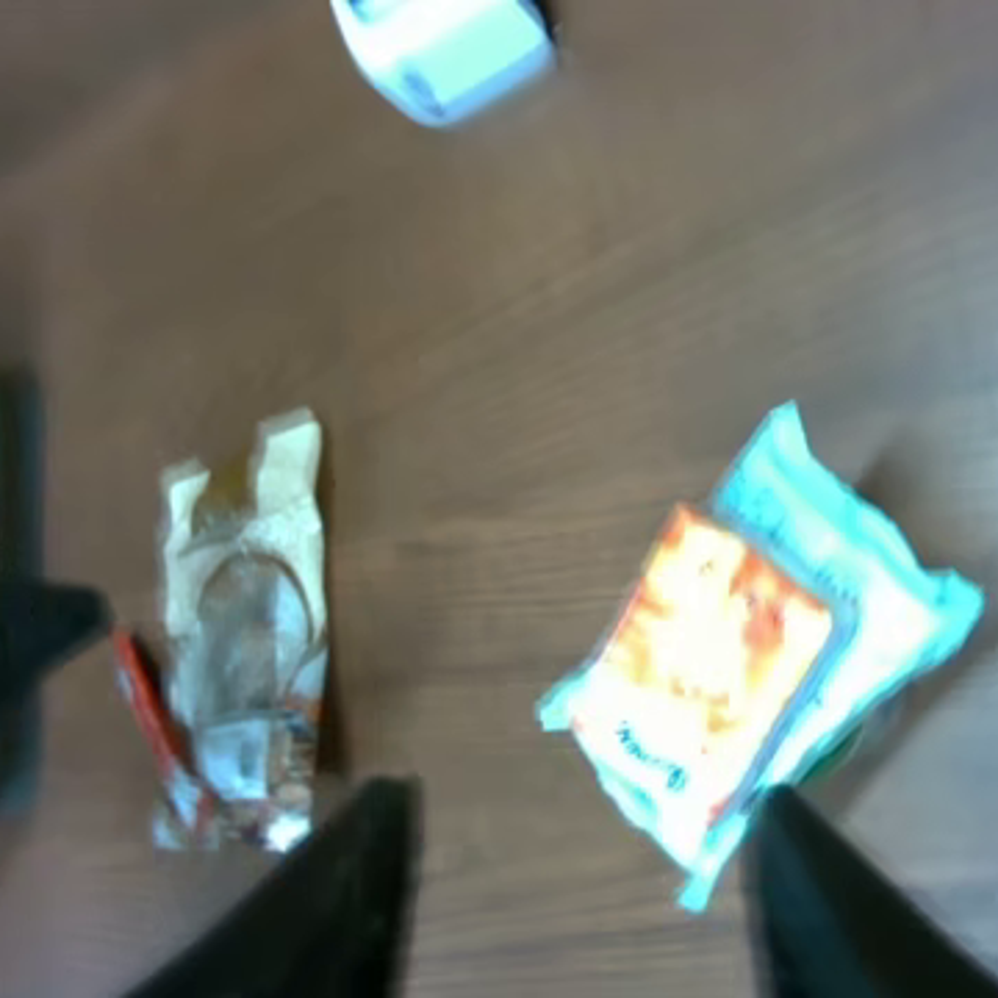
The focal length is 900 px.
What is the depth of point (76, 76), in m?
0.675
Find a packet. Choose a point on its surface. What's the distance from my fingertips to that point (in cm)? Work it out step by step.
Where the fingertips would meet: pixel (586, 825), depth: about 9.5 cm
Packet: pixel (791, 614), depth: about 22.2 cm
Ahead = object depth - fingertip depth = 22.2 - 9.5 = 12.7 cm
Right of the fingertips: about 5.0 cm
Down from the fingertips: about -0.6 cm
Total distance = sqrt(ahead^2 + right^2 + down^2) = sqrt(12.7^2 + 5.0^2 + (-0.6)^2) = 13.7 cm
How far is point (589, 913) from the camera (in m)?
0.396
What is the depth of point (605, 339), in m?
0.417
